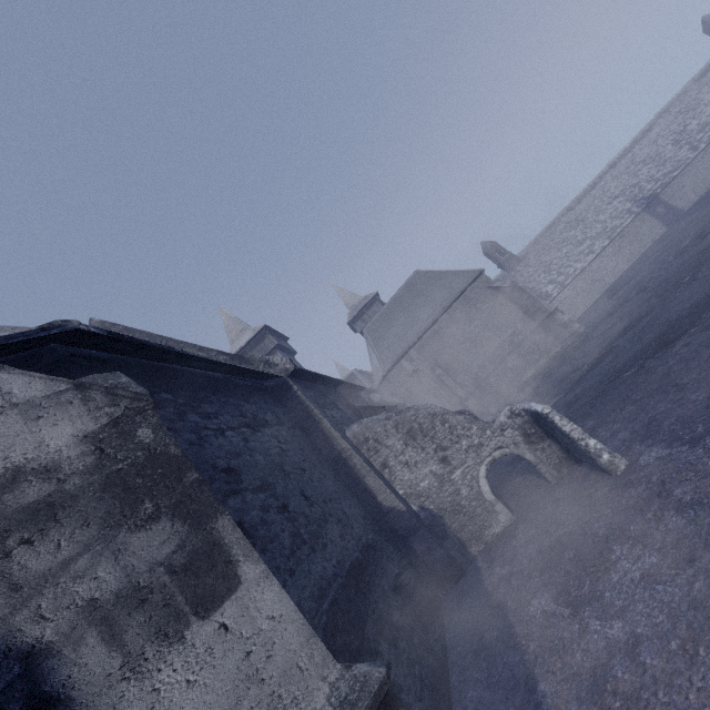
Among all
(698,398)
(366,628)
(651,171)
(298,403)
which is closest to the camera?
(366,628)

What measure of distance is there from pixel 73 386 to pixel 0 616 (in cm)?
144

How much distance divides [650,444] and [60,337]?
32.4 ft

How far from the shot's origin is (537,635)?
517 cm

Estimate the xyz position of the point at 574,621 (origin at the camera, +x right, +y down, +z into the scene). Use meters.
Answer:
(2.98, 3.63, 4.83)

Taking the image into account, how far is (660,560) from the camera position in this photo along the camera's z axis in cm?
450

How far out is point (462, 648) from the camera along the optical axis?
6.39 metres

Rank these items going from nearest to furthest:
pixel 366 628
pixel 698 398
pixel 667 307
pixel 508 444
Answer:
1. pixel 366 628
2. pixel 698 398
3. pixel 508 444
4. pixel 667 307

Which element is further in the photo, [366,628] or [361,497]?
[361,497]

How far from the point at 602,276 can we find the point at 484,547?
33928mm

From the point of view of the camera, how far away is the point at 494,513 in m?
9.11

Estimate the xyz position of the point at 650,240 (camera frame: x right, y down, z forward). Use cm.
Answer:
(2756, -1070, 3309)

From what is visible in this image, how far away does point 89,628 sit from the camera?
1925 mm

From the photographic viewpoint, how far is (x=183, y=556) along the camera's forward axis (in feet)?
7.54

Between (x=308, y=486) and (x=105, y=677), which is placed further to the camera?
(x=308, y=486)

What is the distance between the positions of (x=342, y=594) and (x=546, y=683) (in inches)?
109

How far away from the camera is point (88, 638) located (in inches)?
74.8

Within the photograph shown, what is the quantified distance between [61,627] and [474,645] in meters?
6.68

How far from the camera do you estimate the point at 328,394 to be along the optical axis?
43.5 feet

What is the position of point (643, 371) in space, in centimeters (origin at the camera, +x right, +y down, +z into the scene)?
(811, 45, 996)

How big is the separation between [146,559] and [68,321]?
11.8 ft

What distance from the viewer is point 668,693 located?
3.27m

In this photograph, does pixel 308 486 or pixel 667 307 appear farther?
pixel 667 307
